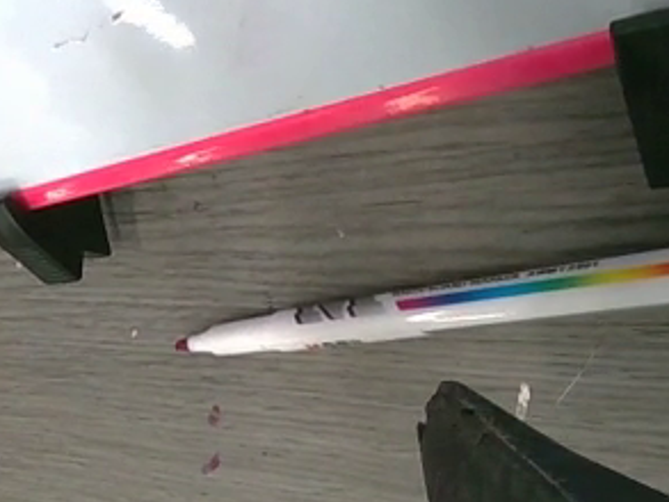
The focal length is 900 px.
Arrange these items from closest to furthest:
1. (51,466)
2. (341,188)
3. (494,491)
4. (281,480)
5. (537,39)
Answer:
1. (494,491)
2. (537,39)
3. (341,188)
4. (281,480)
5. (51,466)

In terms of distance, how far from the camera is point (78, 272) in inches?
8.86

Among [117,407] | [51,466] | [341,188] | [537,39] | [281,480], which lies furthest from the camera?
[51,466]

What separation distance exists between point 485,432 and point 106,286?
0.155 m

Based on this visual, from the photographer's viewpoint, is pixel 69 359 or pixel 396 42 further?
pixel 69 359

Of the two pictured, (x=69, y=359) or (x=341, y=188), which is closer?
(x=341, y=188)

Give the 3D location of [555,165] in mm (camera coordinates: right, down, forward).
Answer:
(41, -16, 178)

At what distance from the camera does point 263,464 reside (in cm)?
23.5

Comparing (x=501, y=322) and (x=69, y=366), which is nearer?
(x=501, y=322)

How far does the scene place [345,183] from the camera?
0.661 ft

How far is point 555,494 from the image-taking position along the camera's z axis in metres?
0.097

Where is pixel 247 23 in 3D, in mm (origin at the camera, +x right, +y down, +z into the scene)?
(-16, -42, 165)

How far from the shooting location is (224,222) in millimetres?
222

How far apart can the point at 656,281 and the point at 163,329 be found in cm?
12.8

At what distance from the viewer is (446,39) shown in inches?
5.96

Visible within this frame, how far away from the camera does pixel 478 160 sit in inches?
7.28

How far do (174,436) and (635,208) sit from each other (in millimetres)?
141

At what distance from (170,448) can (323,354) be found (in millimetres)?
66

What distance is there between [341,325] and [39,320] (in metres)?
0.113

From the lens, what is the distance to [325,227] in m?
0.207

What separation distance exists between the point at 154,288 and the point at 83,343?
1.46 inches

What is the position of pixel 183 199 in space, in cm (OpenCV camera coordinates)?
(-3.9, -1.3, 22.7)

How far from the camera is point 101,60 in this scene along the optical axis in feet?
0.593
